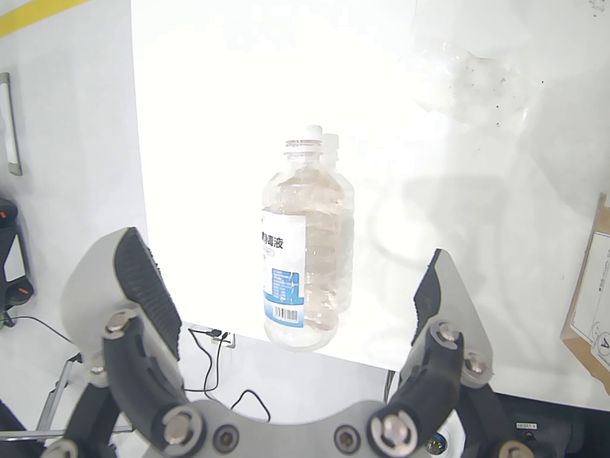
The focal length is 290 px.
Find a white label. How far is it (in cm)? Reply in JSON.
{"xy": [283, 234], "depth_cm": 21.0}
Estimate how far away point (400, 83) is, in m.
0.218
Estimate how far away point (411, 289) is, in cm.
25.1
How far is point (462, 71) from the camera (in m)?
0.202
